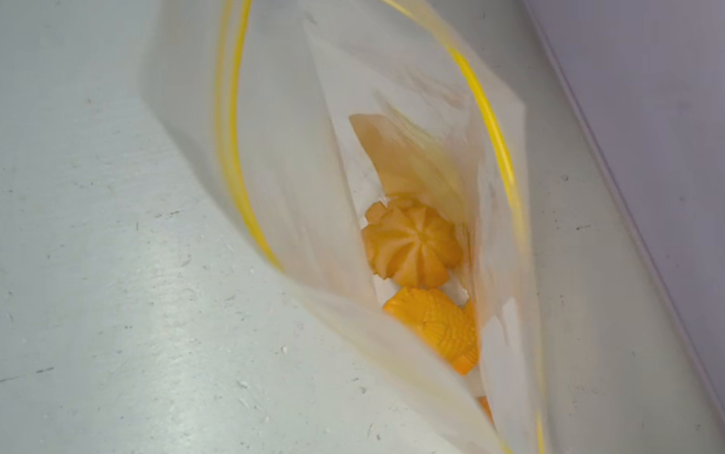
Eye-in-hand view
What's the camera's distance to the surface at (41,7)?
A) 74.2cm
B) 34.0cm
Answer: B) 34.0cm
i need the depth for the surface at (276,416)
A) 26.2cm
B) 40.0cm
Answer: A) 26.2cm
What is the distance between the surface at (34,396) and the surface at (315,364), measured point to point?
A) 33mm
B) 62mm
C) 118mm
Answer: C) 118mm
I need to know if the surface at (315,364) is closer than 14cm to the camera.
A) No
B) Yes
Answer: A) No
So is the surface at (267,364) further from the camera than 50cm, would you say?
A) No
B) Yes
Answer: A) No
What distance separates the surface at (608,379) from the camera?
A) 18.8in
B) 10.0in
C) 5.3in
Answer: B) 10.0in
